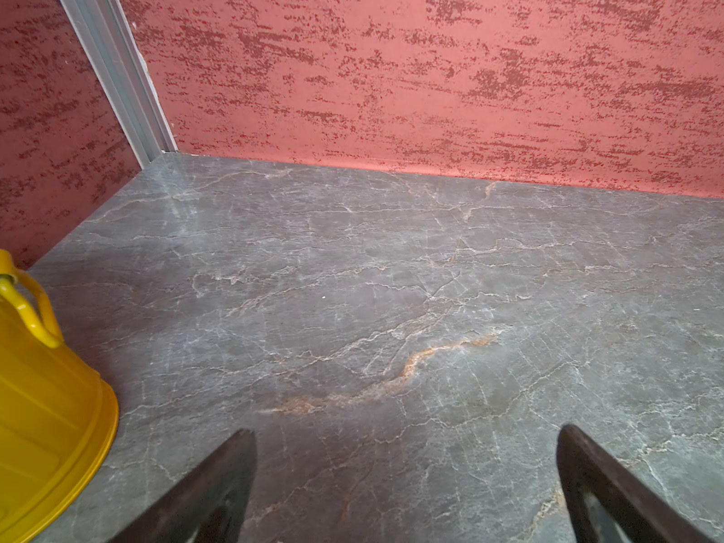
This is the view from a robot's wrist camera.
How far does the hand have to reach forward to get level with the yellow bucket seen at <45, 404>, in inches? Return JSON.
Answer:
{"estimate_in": 1.2}
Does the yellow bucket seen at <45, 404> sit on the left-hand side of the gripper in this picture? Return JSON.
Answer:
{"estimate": true}
